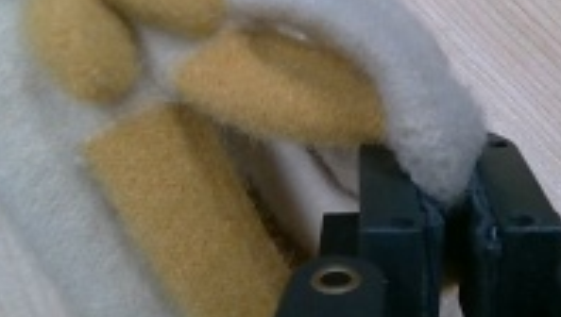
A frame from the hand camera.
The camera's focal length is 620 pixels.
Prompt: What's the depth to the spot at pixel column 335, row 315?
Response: 0.061 meters

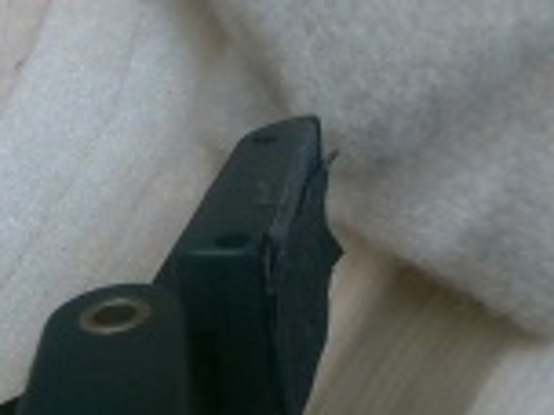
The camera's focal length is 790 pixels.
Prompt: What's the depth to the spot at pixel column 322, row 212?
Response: 0.097 meters

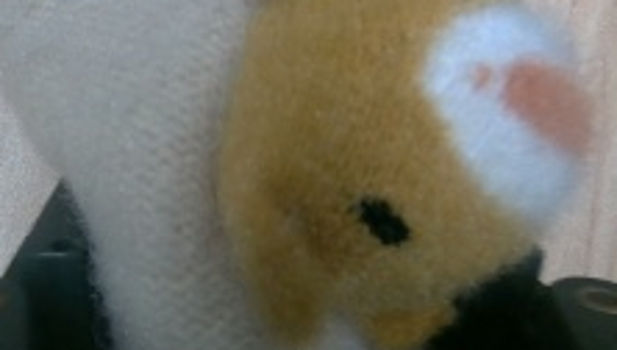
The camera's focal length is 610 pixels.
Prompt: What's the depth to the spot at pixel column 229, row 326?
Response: 0.073 meters

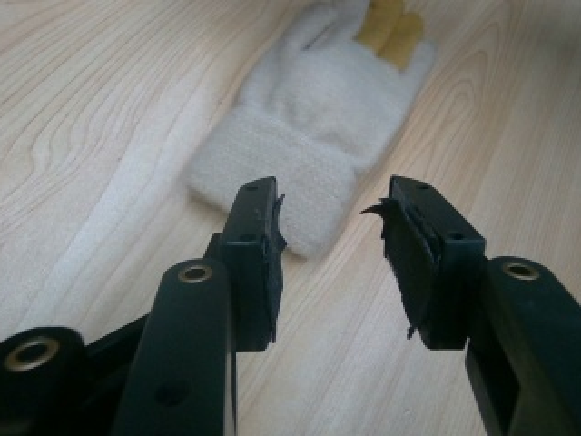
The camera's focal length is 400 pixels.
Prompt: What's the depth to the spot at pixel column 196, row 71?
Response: 0.224 meters

